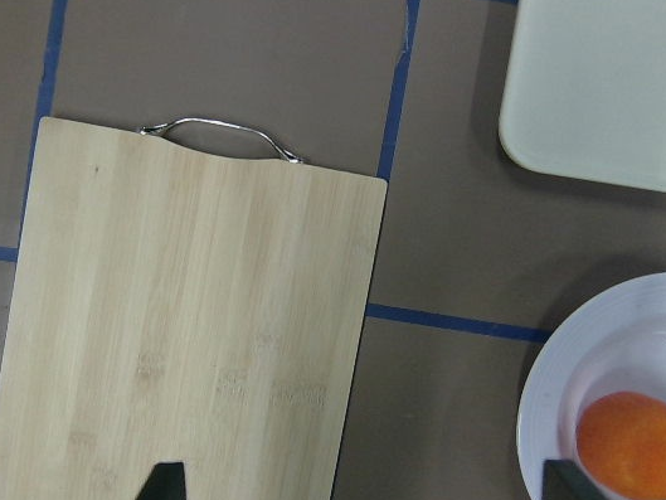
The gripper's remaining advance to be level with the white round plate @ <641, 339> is 26.1cm.
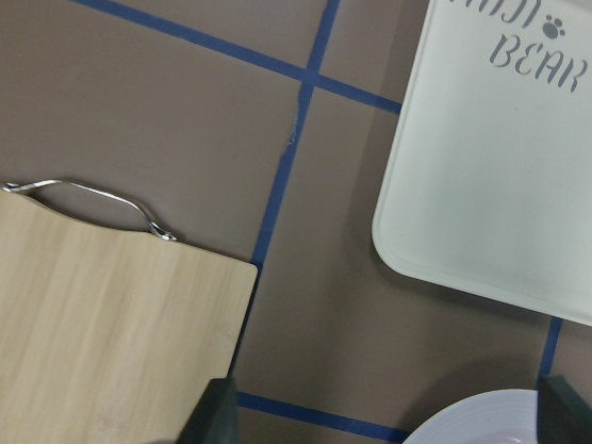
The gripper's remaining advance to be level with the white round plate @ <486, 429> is 19.6cm.
